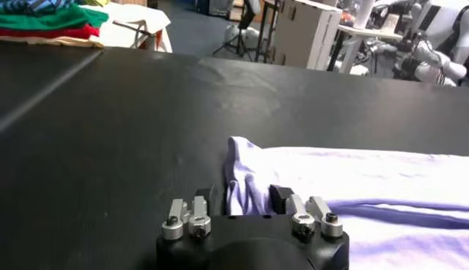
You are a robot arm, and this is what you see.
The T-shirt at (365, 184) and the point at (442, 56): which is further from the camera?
The point at (442, 56), by depth.
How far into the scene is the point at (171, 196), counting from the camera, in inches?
Somewhere near 9.0 inches.
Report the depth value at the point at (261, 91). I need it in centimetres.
I'd say 45.4 centimetres.
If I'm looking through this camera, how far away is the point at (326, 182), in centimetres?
Somewhere near 26.9 centimetres.
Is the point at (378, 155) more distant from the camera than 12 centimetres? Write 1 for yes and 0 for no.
1
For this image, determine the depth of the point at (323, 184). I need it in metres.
The camera is 0.266 metres from the point at (323, 184).
